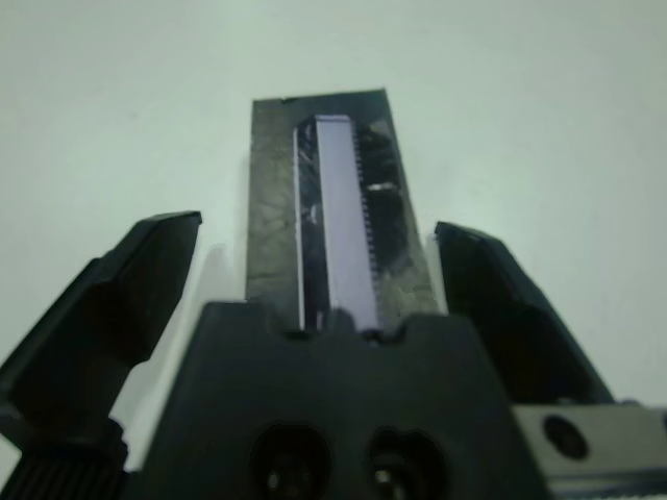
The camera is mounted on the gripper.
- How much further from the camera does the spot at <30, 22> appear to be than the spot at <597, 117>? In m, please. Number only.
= 0.078
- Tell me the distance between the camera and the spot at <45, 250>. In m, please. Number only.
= 0.142
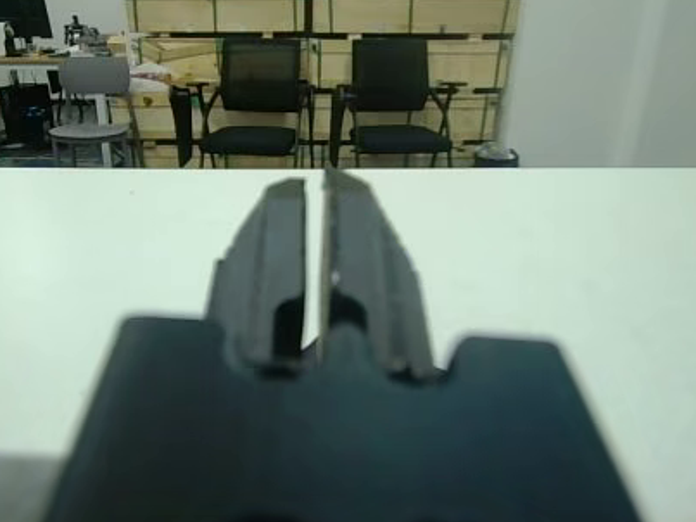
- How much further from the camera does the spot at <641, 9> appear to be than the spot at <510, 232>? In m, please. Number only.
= 1.794
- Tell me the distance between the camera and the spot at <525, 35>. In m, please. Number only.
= 2.402
